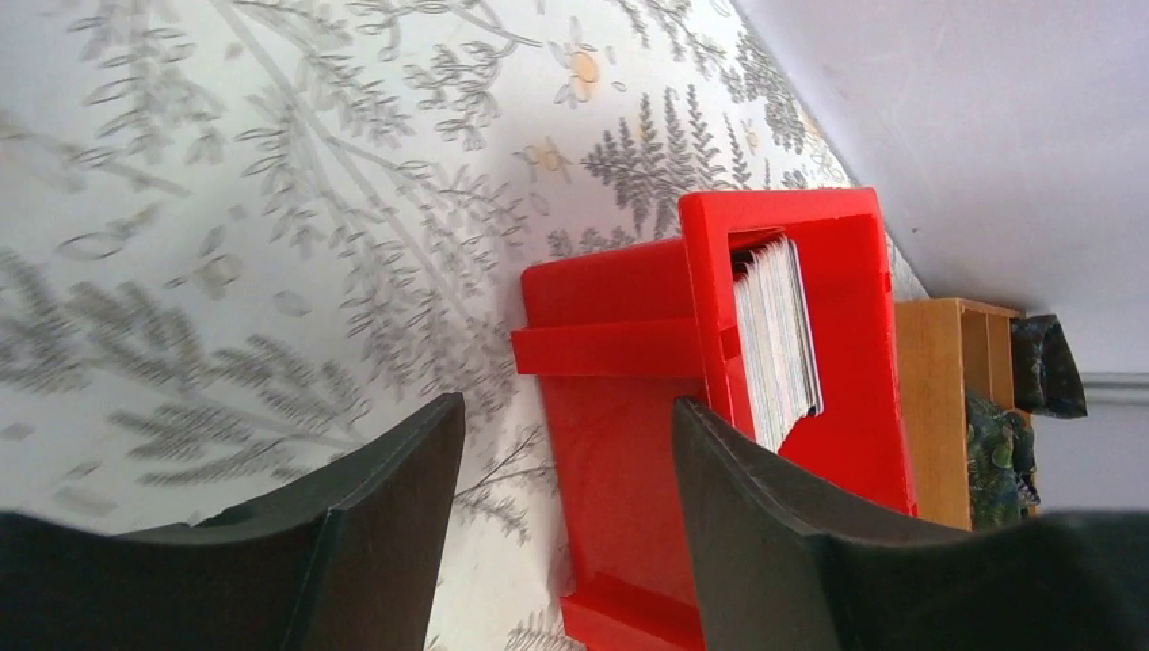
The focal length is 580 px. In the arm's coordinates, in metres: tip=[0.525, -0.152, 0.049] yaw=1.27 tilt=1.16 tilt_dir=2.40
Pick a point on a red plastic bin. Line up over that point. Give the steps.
Red plastic bin: at (628, 338)
Spot straight below the gripper: (475, 402)
Gap right in the image ~ 0.014 m
Gap up in the image ~ 0.017 m
Image right, in the arm's axes = (cos(yaw), sin(yaw)) = (cos(1.27), sin(1.27)) = (0.296, 0.955)
Image up, in the arm's axes = (-sin(yaw), cos(yaw)) = (-0.955, 0.296)
Move = gap right * image right + gap up * image up = 0.014 * (0.296, 0.955) + 0.017 * (-0.955, 0.296) = (-0.012, 0.018) m
New position = tip + move = (0.525, -0.152) + (-0.012, 0.018) = (0.513, -0.134) m
Distance to move = sqrt((-0.012)**2 + 0.018**2) = 0.022 m
Lined up to begin with (within 0.02 m)? 0.022 >= 0.02, so no
